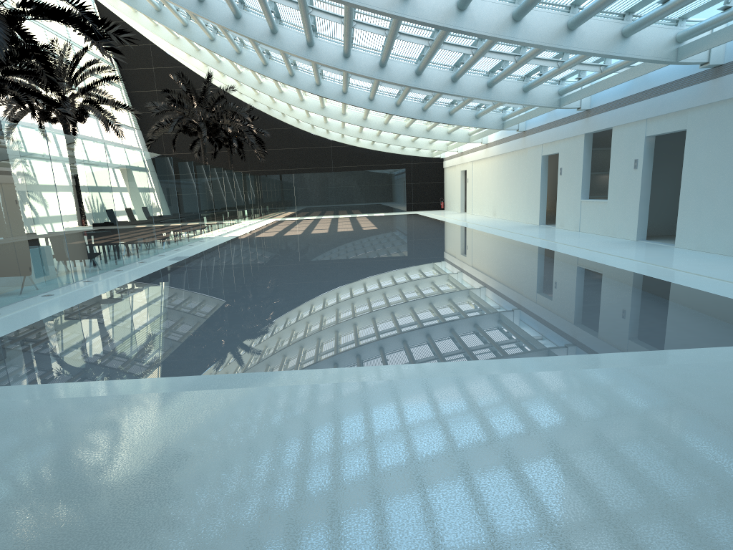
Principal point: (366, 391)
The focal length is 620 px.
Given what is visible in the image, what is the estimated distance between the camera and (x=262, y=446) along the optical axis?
3.60 m

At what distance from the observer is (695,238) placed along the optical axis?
39.7ft

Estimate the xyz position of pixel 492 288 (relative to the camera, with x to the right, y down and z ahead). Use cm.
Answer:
(184, -150, 908)

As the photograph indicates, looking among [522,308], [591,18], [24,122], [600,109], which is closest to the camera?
[522,308]

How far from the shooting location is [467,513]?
9.06 feet

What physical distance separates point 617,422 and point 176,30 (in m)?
22.7

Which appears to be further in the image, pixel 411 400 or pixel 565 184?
pixel 565 184

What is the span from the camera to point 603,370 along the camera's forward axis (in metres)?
4.73

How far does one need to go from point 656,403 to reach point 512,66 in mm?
12544

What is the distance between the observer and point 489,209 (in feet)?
94.9

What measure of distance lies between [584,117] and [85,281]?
13.6m

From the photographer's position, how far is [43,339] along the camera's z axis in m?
7.01

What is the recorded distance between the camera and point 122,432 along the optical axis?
3922mm

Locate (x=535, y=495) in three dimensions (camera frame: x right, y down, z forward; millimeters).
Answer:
(780, 481, 2889)

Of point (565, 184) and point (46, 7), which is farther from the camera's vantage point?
point (565, 184)

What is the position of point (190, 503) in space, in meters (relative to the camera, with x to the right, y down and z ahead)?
(-0.84, 0.53, 2.96)

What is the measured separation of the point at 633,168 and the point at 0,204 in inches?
510

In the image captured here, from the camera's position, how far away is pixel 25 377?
5.50 meters

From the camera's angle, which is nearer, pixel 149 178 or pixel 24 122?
pixel 149 178

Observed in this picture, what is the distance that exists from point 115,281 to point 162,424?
889 centimetres

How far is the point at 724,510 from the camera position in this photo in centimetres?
268

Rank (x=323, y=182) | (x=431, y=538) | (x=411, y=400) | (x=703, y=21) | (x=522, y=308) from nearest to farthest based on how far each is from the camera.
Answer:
(x=431, y=538), (x=411, y=400), (x=522, y=308), (x=703, y=21), (x=323, y=182)

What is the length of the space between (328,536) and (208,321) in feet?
17.9
